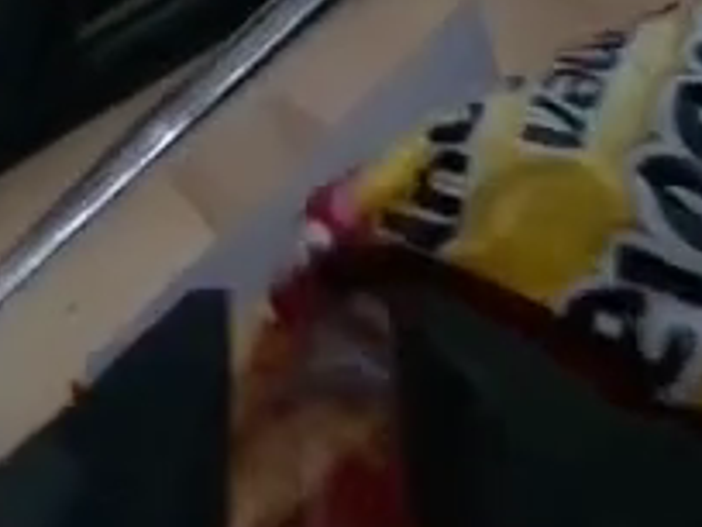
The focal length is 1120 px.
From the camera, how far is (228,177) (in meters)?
0.326

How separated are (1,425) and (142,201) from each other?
7.9 cm

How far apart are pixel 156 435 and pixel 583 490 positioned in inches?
1.05

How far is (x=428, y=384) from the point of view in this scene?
0.093 m

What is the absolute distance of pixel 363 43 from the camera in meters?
0.347

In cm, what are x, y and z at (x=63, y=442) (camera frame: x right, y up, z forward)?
(-1.9, -1.1, 7.1)

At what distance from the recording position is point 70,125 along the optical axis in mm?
357

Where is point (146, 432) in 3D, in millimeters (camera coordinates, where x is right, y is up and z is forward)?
(-14, -11, 73)

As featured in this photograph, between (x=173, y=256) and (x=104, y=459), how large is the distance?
245 mm

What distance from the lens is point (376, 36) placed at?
0.348 metres

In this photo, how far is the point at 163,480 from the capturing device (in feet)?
0.222

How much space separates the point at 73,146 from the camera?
352 millimetres

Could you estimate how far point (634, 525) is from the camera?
0.214ft

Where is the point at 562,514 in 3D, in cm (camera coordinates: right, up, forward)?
(1.2, -1.5, 7.0)

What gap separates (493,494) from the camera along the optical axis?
0.264 ft
